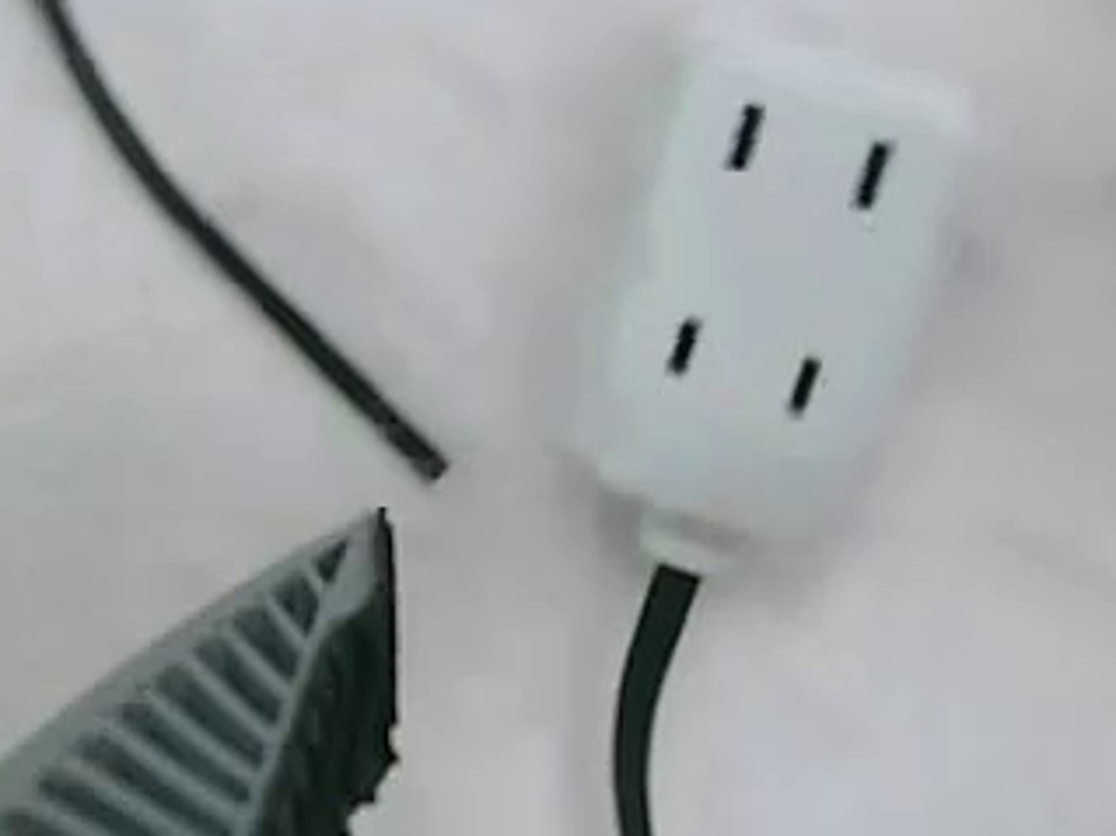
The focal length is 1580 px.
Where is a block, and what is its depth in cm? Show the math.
Position in the image: (774, 288)
Opposite edges: (624, 262), (908, 362)
Apparent size = sqrt((908 - 624)^2 + (362 - 262)^2) = 301 px
Real size: about 3.1 cm
Distance = focal length * real size / apparent size = 1580 * 3.1 / 301 = 16.3 cm
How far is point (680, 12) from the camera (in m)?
0.164
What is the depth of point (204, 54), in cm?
17.5
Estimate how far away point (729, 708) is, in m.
0.178
